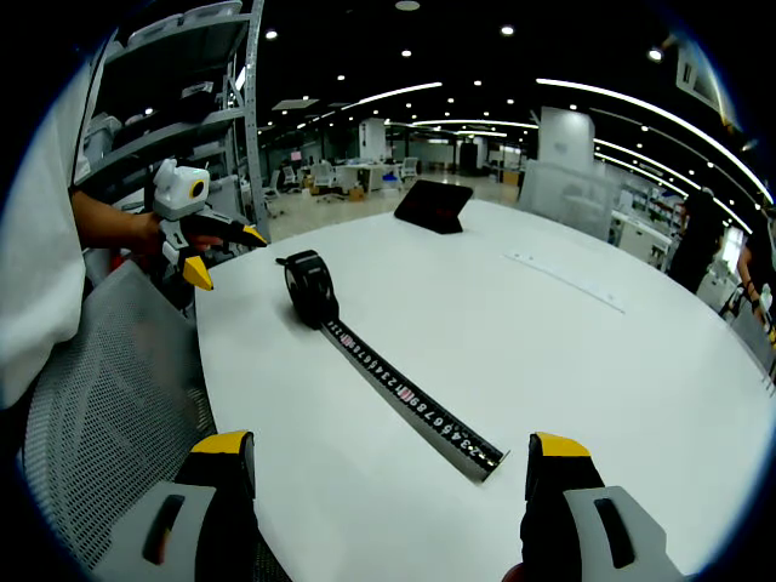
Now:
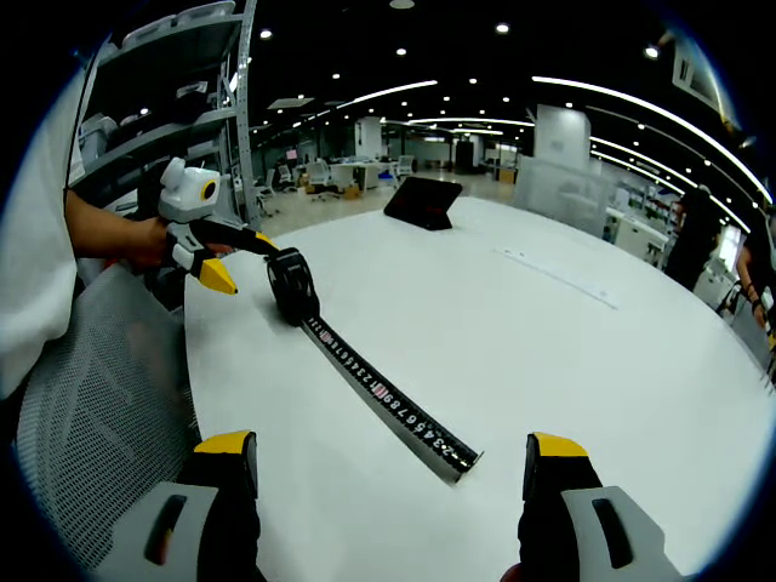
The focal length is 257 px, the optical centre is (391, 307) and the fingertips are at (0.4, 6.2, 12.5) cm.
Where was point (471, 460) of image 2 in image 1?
[497, 459]
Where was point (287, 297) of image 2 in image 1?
[305, 300]
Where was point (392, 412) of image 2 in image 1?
[419, 415]
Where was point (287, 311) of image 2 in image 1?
[305, 313]
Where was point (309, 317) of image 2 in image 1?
[329, 320]
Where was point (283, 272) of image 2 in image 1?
[303, 274]
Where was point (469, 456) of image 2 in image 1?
[495, 456]
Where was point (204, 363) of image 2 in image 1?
[220, 365]
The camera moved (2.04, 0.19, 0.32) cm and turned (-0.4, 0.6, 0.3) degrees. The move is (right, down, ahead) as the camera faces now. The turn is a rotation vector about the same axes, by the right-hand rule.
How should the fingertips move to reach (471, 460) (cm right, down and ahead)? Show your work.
Match in image 1: (497, 459)
Lens distortion: too large to triangulate
Depth ≈ 15.8 cm
Right of the camera ≈ 5.8 cm
Down from the camera ≈ 11.2 cm
Offset = (right, down, depth) − fingertips = (5.8, 11.2, 15.8) − (0.4, 6.2, 12.5) = (5.4, 5.0, 3.3) cm
Between the fingers? no
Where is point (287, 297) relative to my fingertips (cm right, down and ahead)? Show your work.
Match in image 1: (305, 300)
Lens distortion: too large to triangulate
Depth ≈ 29.4 cm
Right of the camera ≈ -12.6 cm
Down from the camera ≈ -1.2 cm
Offset = (right, down, depth) − fingertips = (-12.6, -1.2, 29.4) − (0.4, 6.2, 12.5) = (-13.0, -7.4, 16.9) cm
Between the fingers? no
